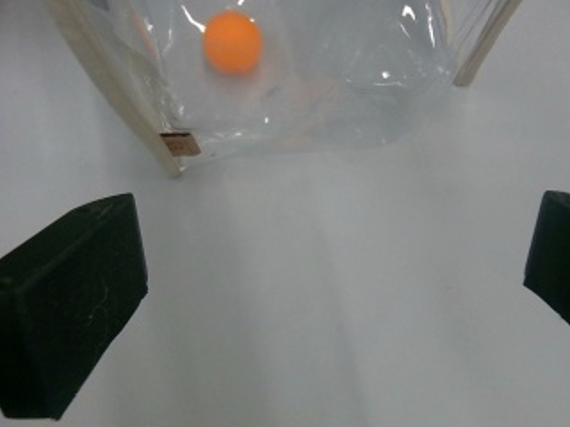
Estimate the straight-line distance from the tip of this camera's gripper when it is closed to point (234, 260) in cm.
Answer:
16.6

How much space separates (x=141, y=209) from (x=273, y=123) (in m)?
0.111

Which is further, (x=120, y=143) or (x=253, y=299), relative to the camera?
(x=120, y=143)

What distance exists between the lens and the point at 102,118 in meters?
0.290

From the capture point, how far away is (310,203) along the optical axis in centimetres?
27.1

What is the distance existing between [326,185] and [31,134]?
0.715ft

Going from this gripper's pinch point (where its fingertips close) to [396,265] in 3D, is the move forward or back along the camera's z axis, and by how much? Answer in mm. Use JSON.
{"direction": "forward", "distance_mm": 150}

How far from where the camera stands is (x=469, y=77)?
274mm

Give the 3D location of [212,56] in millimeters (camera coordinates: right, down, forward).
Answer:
(-52, -115, 286)

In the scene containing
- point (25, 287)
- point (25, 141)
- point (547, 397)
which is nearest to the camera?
point (25, 287)

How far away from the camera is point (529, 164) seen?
26.8 cm

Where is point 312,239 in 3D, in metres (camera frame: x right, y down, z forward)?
(0.019, 0.018, 0.267)

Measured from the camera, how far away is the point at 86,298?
0.069 meters

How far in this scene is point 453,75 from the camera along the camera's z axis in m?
0.282

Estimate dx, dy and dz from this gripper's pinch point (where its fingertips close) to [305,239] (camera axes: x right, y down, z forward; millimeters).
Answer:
(-1, 11, 156)

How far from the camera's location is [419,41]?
0.941 feet

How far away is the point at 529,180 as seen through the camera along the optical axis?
0.266 metres

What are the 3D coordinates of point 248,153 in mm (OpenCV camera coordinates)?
(-26, -43, 280)

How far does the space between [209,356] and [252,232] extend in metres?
0.087

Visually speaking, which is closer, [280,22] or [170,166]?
[170,166]

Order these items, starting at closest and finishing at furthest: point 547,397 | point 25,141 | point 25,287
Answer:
1. point 25,287
2. point 547,397
3. point 25,141

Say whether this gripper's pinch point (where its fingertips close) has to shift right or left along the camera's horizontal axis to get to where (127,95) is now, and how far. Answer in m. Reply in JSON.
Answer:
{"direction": "left", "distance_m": 0.086}

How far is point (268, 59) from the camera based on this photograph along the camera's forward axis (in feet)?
0.955

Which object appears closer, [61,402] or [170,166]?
[61,402]

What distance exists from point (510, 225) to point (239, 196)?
191 millimetres

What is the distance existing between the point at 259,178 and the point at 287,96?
65 mm

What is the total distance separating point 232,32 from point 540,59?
9.07 inches
